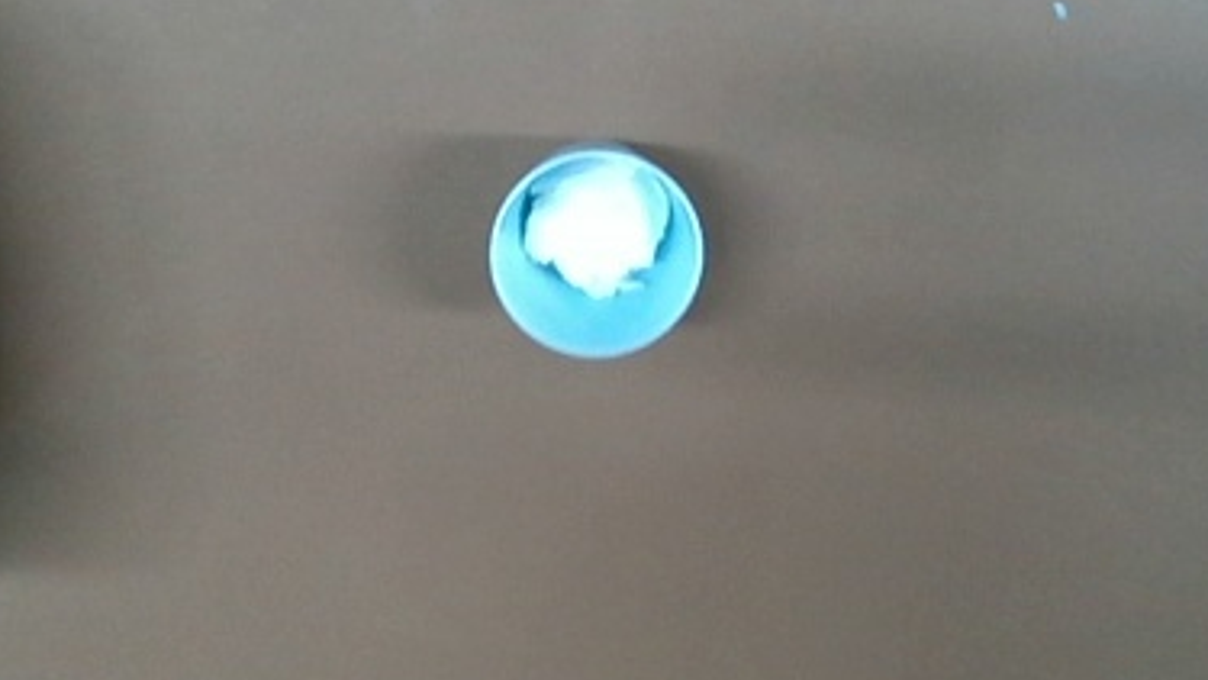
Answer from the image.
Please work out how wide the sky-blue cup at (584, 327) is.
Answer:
0.083 m.
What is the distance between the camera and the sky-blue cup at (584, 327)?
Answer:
0.499 m.
